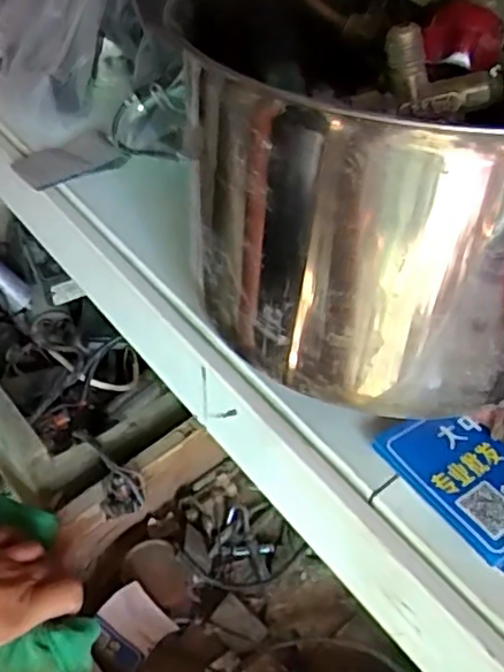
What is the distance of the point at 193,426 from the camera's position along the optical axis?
0.649 m

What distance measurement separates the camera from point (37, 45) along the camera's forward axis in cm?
37.7

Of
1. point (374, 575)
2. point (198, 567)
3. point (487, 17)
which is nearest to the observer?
point (487, 17)

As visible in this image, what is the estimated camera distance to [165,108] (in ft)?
1.169

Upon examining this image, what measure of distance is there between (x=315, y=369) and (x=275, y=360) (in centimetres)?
1.8

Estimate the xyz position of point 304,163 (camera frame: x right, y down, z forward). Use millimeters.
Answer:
(16, -52, 198)

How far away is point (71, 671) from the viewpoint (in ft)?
1.512

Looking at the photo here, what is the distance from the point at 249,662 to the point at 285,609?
0.228 ft

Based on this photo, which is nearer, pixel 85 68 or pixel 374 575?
pixel 374 575

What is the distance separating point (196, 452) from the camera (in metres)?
0.686

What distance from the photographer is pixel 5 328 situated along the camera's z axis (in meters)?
0.733

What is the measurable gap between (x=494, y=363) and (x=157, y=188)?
0.211 meters

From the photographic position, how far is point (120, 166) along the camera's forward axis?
384 millimetres

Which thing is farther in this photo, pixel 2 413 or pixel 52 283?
pixel 52 283

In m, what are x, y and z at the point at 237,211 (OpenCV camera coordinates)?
(-0.005, -0.044, 0.232)

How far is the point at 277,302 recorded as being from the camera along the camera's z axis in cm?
24.1

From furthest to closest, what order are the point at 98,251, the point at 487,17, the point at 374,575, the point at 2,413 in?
1. the point at 2,413
2. the point at 98,251
3. the point at 374,575
4. the point at 487,17

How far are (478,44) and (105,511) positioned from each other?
0.485 meters

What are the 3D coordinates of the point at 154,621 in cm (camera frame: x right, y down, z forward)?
(-8.8, 25.6, 60.5)

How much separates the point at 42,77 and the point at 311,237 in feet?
0.807

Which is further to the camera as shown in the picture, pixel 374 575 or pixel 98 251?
pixel 98 251

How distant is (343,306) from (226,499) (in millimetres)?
510

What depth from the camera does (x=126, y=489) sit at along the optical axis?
584 mm
